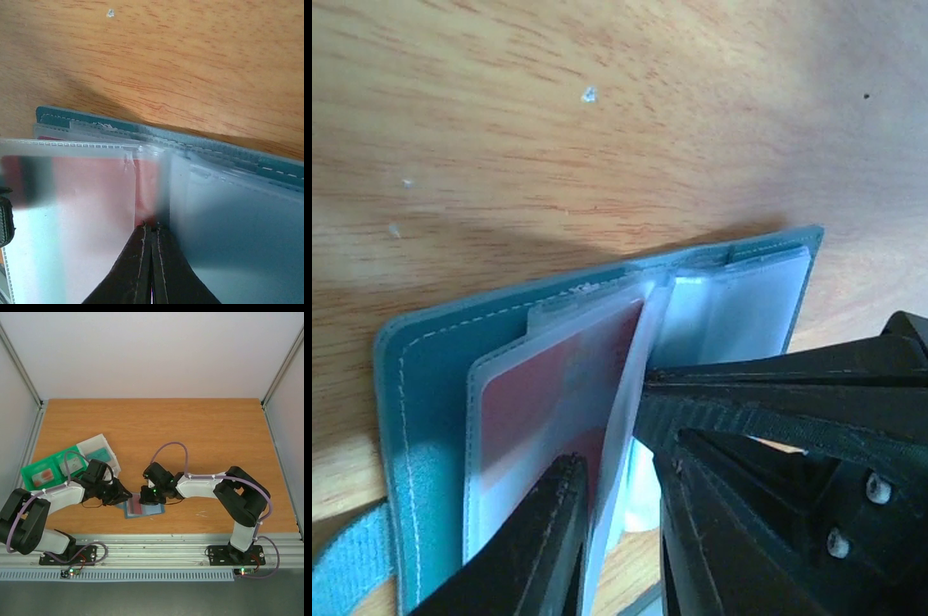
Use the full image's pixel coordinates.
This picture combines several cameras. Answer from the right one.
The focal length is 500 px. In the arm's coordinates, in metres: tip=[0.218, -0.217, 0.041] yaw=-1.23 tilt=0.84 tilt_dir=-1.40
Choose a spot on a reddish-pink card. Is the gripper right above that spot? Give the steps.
Reddish-pink card: pixel (536, 386)
Going straight down, the gripper lands at: (545, 419)
Offset right in the picture ≈ -0.001 m
Offset up in the picture ≈ 0.010 m
Picture right, in the arm's axes = (cos(yaw), sin(yaw)) = (cos(-1.23), sin(-1.23)) = (0.334, -0.942)
Picture up, in the arm's axes = (-sin(yaw), cos(yaw)) = (0.942, 0.334)
Move = offset right × picture right + offset up × picture up = -0.001 × (0.334, -0.942) + 0.010 × (0.942, 0.334) = (0.009, 0.004) m
Target = tip + move = (0.218, -0.217) + (0.009, 0.004) = (0.227, -0.213) m
Distance to move = √(0.009² + 0.004²) = 0.010 m
Lined up (within 0.02 m)? 0.010 < 0.02, so yes
